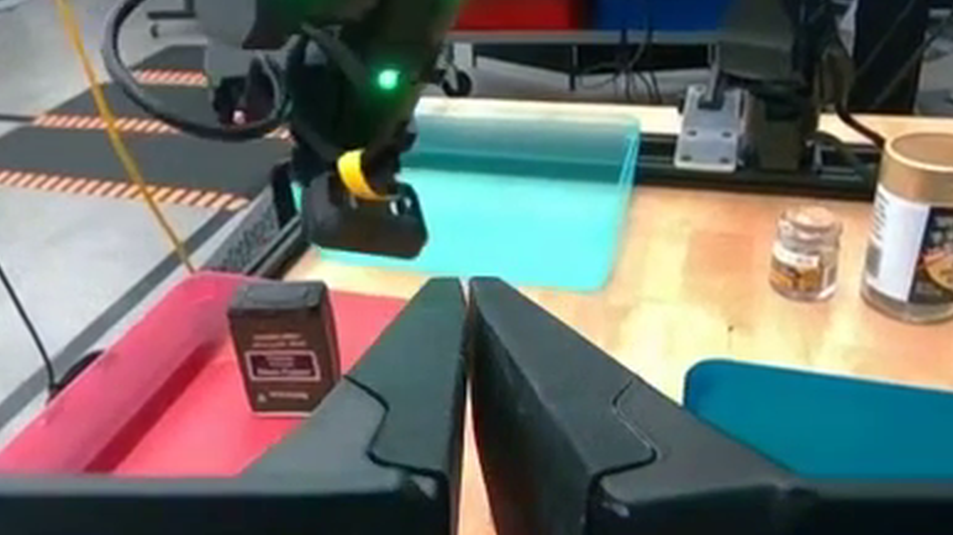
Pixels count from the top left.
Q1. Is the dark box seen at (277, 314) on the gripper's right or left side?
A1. My answer: left.

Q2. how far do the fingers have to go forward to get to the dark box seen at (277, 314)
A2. Roughly 31.1 centimetres ahead of the tips.

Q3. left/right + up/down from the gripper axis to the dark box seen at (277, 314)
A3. Go 7.4 centimetres to the left and 17.2 centimetres down.

